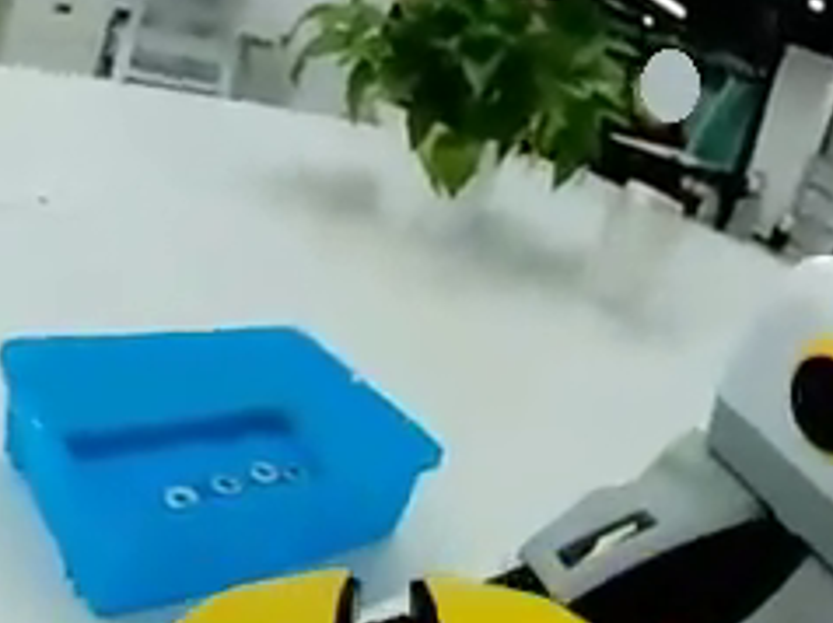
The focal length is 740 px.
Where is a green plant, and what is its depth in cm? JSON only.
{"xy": [488, 71], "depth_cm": 73.1}
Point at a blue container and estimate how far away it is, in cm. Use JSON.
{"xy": [194, 460], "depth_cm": 33.0}
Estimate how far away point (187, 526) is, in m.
0.23
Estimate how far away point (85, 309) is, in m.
0.43
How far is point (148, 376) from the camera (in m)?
0.33
